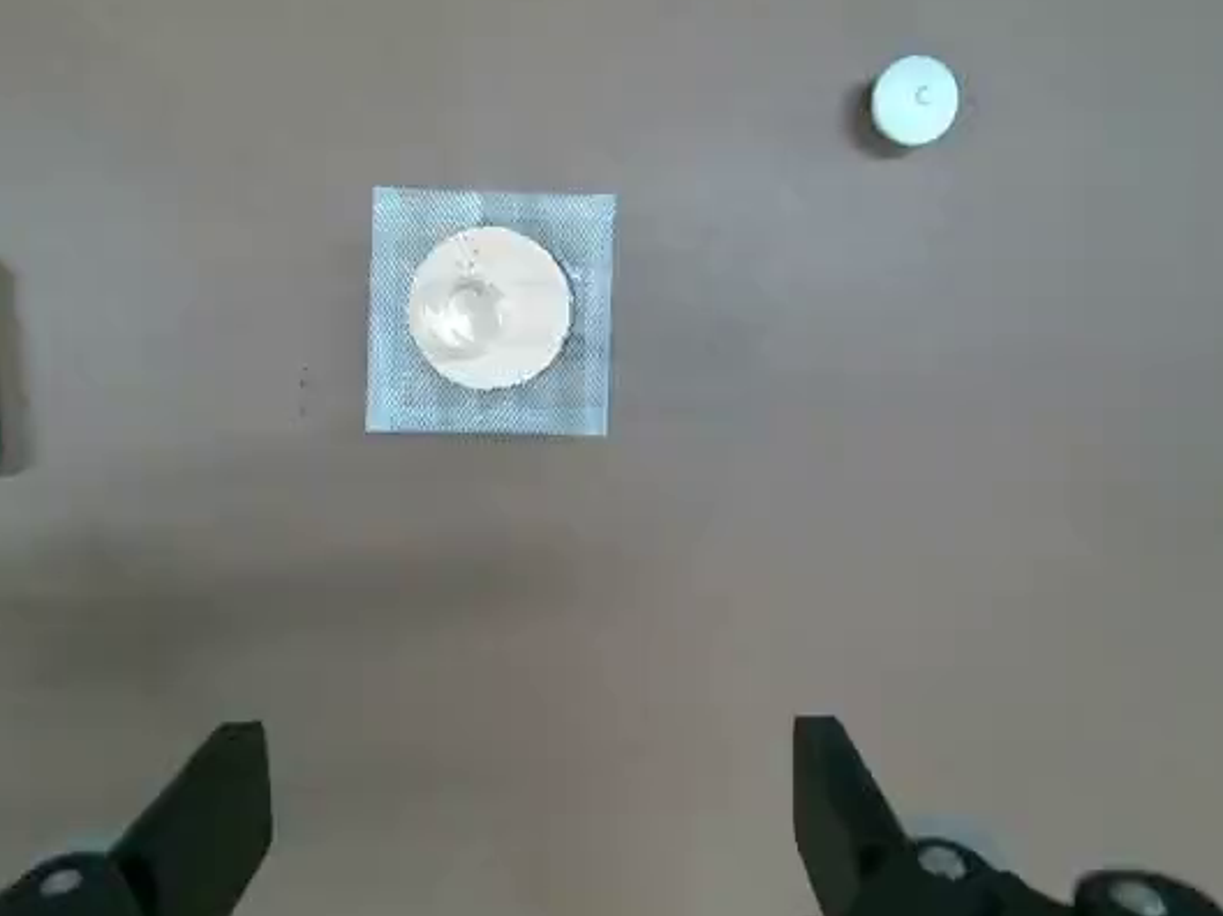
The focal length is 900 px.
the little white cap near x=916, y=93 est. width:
51 millimeters
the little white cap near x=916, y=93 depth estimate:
538 millimeters
